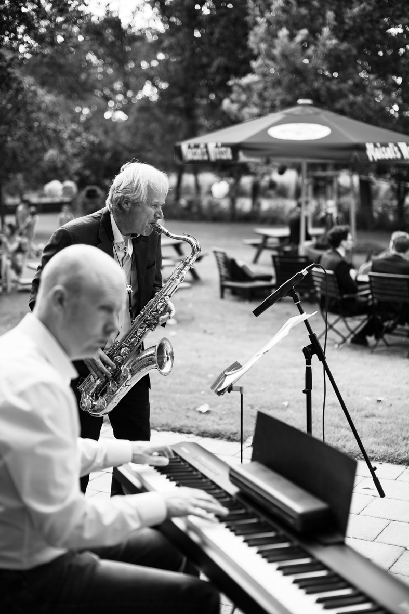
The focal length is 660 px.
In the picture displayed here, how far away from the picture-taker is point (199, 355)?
7848 mm

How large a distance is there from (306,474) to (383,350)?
6322 millimetres

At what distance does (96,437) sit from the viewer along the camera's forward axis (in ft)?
11.6

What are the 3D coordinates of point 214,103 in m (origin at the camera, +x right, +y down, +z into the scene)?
(0.42, -8.54, 27.59)

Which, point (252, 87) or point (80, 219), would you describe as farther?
point (252, 87)

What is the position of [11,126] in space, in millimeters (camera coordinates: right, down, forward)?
(-3040, -2835, 10320)

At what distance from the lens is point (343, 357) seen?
7.62 m

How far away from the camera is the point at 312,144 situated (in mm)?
9352

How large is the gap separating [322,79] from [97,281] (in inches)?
577

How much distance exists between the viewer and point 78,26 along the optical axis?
23.7 feet

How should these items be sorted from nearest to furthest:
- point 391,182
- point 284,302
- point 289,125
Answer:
1. point 289,125
2. point 284,302
3. point 391,182

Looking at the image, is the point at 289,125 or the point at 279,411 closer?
the point at 279,411

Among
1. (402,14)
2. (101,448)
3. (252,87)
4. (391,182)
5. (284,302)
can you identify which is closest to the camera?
(101,448)

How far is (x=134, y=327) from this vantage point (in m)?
3.86

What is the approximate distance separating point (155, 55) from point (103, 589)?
30.7 metres

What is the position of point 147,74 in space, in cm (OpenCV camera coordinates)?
(-263, -1073, 3025)

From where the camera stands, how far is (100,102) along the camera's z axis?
35.2 meters

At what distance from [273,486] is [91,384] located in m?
1.95

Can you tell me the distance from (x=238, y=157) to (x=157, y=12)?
1664 centimetres

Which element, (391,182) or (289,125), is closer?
(289,125)

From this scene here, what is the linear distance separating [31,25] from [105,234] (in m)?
3.89

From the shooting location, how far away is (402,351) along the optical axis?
801 centimetres

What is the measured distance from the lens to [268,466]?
85.6 inches
